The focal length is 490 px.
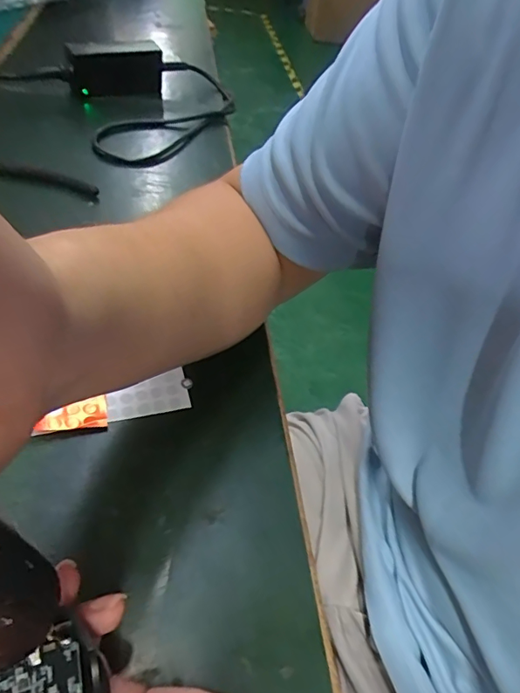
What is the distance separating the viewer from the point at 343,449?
44.4 centimetres

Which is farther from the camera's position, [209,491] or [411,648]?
[411,648]

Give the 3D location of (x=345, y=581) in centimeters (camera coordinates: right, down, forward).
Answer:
(6.6, 18.2, 37.8)

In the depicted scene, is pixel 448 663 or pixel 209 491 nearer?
pixel 209 491

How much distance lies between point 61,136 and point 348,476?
56.4 centimetres

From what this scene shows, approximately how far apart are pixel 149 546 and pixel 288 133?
0.24 m

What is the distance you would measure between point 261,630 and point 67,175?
0.42m

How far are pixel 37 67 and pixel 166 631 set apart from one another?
0.60 meters

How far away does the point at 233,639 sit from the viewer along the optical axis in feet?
0.77

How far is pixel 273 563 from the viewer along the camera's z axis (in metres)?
0.26

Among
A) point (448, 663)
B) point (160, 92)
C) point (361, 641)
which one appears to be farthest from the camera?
point (160, 92)

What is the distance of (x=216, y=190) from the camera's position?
12.18 inches

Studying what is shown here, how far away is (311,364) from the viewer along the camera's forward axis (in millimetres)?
1379

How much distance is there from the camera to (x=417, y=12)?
21.2 centimetres

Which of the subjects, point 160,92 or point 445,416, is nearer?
point 445,416

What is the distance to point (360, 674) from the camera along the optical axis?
34.7cm

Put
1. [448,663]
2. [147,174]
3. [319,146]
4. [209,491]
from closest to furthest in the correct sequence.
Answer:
[319,146], [209,491], [448,663], [147,174]

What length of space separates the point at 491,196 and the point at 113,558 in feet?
0.84

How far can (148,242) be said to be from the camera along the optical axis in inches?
7.96

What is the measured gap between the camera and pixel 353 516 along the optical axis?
0.41 metres

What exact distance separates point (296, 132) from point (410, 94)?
0.07 metres

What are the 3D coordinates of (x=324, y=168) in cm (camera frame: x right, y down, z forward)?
(3.4, -9.5, 26.2)

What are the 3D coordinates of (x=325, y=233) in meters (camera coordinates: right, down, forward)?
(0.039, -0.066, 0.288)
